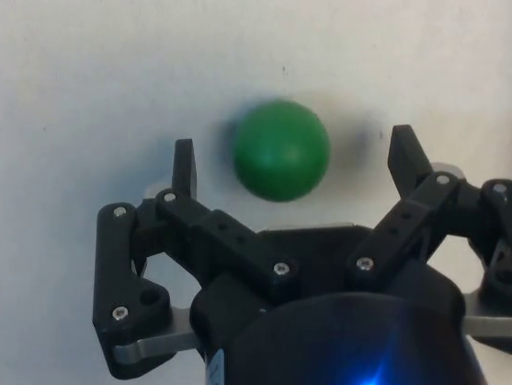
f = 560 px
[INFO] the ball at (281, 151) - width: 4.1 centimeters
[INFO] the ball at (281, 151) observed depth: 22.4 centimeters
